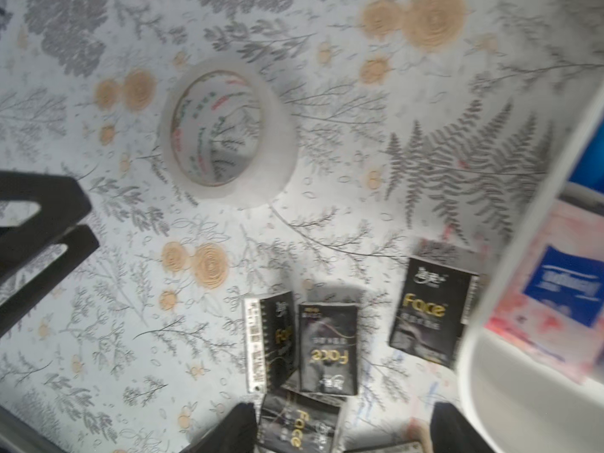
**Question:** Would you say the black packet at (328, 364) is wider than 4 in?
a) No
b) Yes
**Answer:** a) No

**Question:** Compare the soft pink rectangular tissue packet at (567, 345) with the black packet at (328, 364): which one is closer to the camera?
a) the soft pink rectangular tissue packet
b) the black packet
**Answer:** a) the soft pink rectangular tissue packet

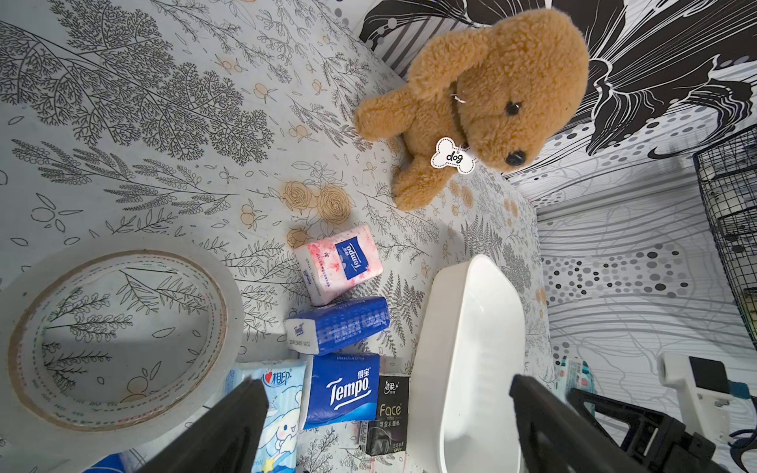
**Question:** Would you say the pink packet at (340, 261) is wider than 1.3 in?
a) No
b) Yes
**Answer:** b) Yes

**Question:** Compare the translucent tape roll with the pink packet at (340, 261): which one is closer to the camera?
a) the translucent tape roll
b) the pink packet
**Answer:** a) the translucent tape roll

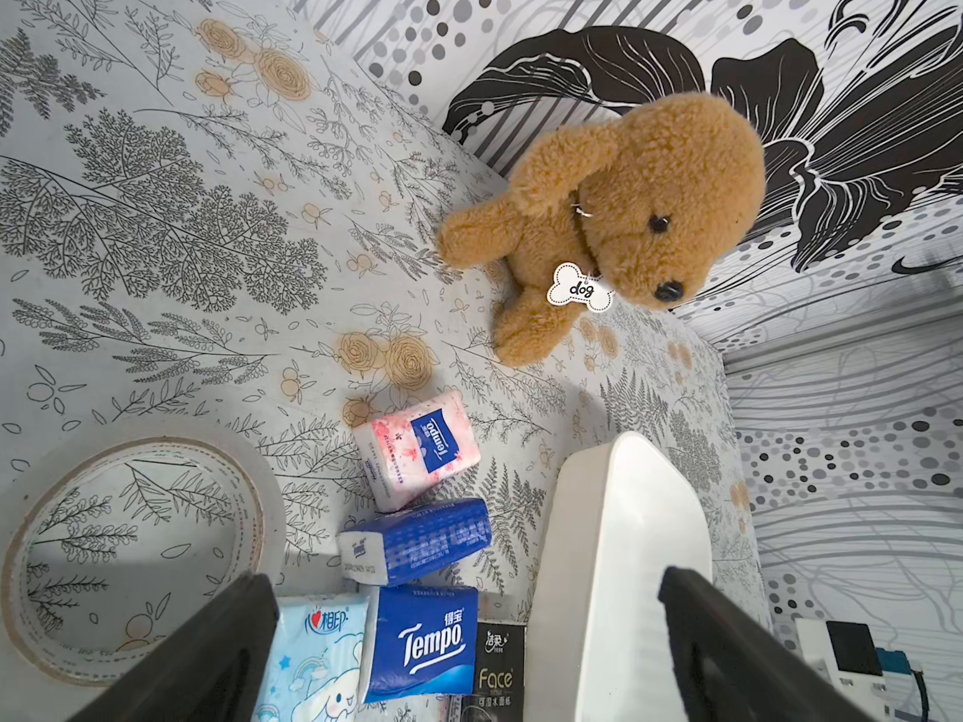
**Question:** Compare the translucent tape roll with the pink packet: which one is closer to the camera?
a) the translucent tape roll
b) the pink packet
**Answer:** a) the translucent tape roll

